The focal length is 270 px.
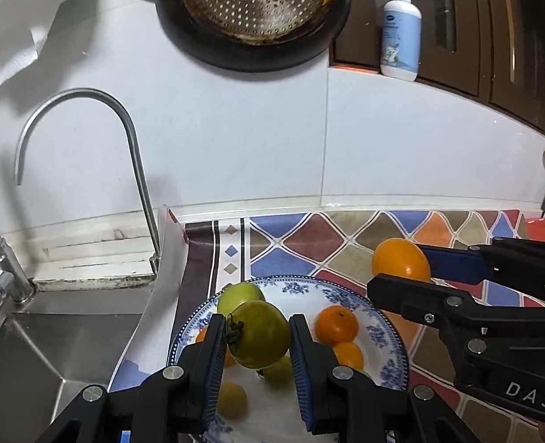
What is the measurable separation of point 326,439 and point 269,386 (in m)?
0.07

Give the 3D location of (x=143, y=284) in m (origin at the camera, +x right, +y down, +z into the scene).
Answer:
(-0.177, 0.084, 0.336)

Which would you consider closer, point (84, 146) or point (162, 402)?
point (162, 402)

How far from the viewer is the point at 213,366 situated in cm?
7.9

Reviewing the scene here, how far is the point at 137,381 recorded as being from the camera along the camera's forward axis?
19.1cm

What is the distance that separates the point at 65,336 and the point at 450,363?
45.3cm

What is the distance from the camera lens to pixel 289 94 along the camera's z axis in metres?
0.32

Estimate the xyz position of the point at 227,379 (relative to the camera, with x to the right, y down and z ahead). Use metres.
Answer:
(-0.038, 0.134, 0.202)

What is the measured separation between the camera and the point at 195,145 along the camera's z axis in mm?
335

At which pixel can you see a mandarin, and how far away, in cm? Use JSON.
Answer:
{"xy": [337, 324], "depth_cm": 22.5}

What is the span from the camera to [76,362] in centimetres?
22.2

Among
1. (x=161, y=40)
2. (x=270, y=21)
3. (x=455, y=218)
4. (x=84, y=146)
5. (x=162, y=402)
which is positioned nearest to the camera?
(x=162, y=402)

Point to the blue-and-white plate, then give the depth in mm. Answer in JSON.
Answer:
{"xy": [388, 345], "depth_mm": 225}

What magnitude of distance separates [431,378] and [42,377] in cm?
42.8

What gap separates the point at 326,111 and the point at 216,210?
0.21 meters

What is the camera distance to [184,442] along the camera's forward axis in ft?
0.49

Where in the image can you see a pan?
[257, 5]

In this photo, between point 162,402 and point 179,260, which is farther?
point 179,260

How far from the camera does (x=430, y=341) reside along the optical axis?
236 millimetres

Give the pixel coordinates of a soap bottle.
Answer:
(401, 27)

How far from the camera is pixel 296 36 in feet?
0.83

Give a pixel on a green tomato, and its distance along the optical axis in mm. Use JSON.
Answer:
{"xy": [261, 333], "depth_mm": 99}

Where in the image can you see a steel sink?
[17,350]
